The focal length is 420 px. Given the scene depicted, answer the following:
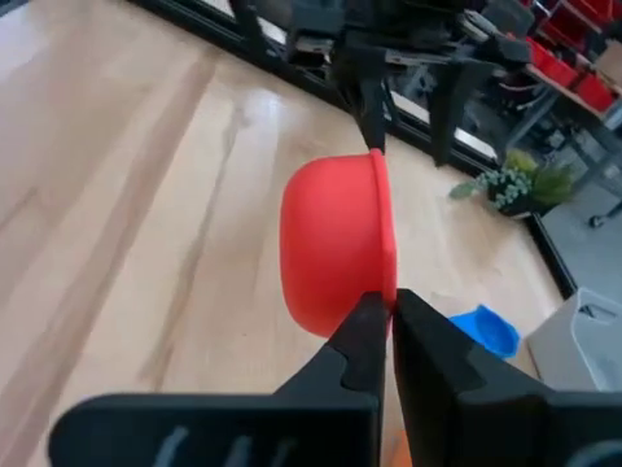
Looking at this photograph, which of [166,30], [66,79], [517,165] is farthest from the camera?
[517,165]

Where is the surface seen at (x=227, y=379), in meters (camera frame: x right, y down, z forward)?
(-0.052, 0.092, 0.269)

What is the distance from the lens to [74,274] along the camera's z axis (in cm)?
27.0

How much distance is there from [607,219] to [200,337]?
423.1cm

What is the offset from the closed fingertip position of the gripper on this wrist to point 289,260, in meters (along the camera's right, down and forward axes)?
(-0.024, -0.012, 0.009)

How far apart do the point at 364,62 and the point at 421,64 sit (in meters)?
0.061

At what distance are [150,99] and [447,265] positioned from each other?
0.363 metres

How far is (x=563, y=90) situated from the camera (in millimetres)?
2966

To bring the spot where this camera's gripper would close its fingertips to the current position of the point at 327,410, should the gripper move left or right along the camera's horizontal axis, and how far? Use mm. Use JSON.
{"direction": "left", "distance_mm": 17}

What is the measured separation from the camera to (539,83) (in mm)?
3249

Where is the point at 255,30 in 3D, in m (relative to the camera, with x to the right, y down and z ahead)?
(-0.070, -0.263, 0.550)

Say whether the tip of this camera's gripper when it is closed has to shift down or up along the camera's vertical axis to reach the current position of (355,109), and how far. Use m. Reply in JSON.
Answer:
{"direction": "up", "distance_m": 0.110}

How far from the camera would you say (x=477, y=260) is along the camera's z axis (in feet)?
1.706

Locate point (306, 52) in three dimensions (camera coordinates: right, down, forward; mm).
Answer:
(-3, -129, 300)

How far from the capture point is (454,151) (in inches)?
26.79

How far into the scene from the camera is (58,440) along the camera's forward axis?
0.125 ft

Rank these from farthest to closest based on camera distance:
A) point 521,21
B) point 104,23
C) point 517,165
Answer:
point 521,21 > point 517,165 > point 104,23

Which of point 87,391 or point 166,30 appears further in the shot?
point 166,30

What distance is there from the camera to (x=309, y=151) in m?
0.498

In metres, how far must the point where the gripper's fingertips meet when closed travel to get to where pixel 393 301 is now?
0.010

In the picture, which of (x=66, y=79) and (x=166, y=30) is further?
(x=166, y=30)

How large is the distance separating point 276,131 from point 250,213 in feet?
0.503

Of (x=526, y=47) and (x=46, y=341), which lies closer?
(x=46, y=341)

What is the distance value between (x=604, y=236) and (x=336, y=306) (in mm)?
4122

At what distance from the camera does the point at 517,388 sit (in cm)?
5.6

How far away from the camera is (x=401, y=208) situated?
513 millimetres

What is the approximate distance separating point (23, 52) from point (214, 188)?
20.4 cm
